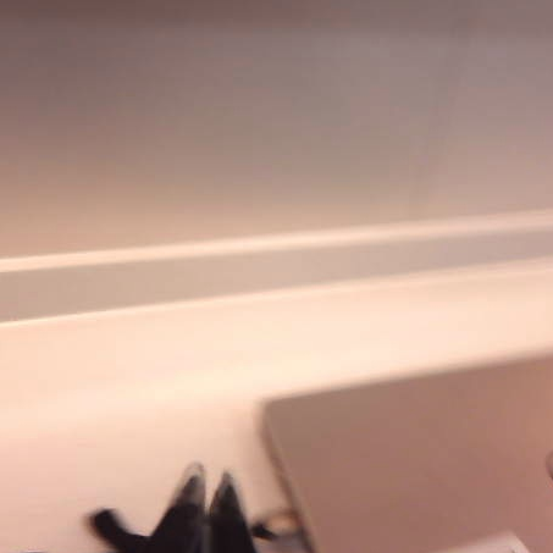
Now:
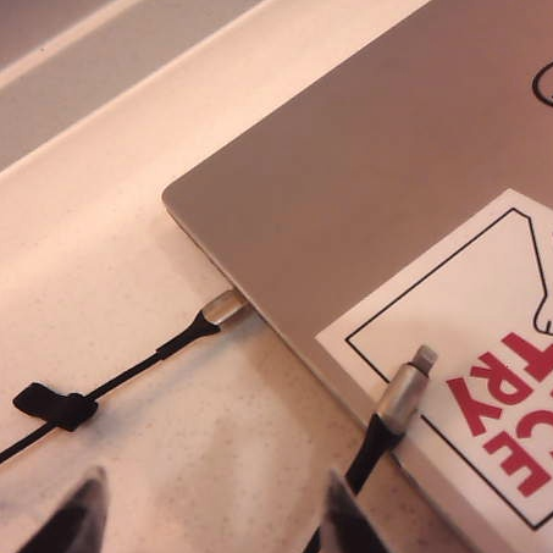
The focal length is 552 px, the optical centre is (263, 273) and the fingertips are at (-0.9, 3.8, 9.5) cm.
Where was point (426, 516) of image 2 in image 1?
out of view
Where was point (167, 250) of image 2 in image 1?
[242, 445]
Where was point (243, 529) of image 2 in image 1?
out of view
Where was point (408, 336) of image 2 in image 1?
out of view
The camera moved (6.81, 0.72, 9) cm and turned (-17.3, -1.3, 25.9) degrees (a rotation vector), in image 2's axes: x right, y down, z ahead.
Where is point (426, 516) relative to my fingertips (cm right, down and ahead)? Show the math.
Match in image 1: out of view, so can't triangulate
Depth by eye ≈ 16.3 cm
Right of the camera = (x − centre x) × depth ÷ focal length = (426 − 263) × 16.3 ÷ 552 = 4.8 cm
Down from the camera = (y − centre y) × depth ÷ focal length = (516 − 273) × 16.3 ÷ 552 = 7.2 cm
Offset = (right, down, depth) − fingertips = (4.8, 7.2, 16.3) − (-0.9, 3.8, 9.5) = (5.7, 3.4, 6.8) cm
Between the fingers? no
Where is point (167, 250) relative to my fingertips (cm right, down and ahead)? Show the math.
Match in image 1: (242, 445)
Lens distortion: small
Corrected for the turn = (242, 445) rotated by (17.3, 1.3, -25.9) degrees = (292, 268)
Shift in x = 292 − 167 = 125 px
Pixels from centre = 292 − 263 = 29 px
Depth = (focal length × move right − pixels from centre × move ahead) ÷ shift = (552 × 6.81 − 29 × 9) ÷ 125 = (3759.12 − 261) ÷ 125 = 3498.12 ÷ 125 = 28.0 cm
Right of the camera = (x − centre x) × depth ÷ focal length = (167 − 263) × 28.0 ÷ 552 = -4.9 cm
Down from the camera = (y − centre y) × depth ÷ focal length = (250 − 273) × 28.0 ÷ 552 = -1.2 cm
Offset = (right, down, depth) − fingertips = (-4.9, -1.2, 28.0) − (-0.9, 3.8, 9.5) = (-4.0, -5.0, 18.5) cm
Between the fingers? no
